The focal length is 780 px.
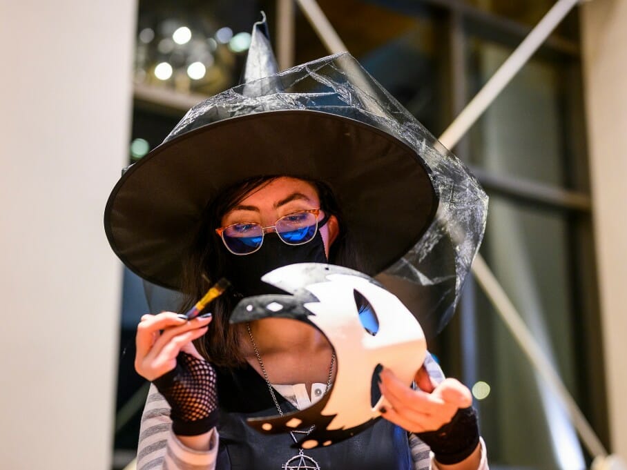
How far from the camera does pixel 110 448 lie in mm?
2062

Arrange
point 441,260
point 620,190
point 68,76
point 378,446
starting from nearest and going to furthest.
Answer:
point 378,446 < point 441,260 < point 68,76 < point 620,190

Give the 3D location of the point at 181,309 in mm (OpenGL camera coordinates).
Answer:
(-211, -119, -1239)

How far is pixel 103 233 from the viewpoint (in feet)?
7.08

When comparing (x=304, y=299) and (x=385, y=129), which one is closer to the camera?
(x=304, y=299)

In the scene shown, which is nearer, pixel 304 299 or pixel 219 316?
pixel 304 299

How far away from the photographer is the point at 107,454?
202 centimetres

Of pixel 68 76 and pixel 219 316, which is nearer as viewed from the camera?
pixel 219 316

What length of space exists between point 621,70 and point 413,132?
271 cm

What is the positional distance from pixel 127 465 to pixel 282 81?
5.10 feet

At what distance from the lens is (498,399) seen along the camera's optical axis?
11.1 ft

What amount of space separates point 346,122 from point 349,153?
10cm

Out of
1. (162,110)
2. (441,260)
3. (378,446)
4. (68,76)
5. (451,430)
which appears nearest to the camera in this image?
(451,430)

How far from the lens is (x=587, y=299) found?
12.0 ft

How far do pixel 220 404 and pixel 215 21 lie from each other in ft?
6.77

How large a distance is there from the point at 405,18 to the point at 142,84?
1314 mm

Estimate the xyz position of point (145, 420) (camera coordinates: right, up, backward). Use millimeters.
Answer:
(-241, -266, -1114)

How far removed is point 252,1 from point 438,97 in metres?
0.94

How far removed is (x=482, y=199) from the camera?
130 centimetres

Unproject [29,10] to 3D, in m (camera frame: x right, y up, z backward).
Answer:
(-0.77, 0.61, -2.12)

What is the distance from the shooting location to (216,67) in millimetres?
2863

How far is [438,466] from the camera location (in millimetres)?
946

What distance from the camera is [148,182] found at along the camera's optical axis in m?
1.19
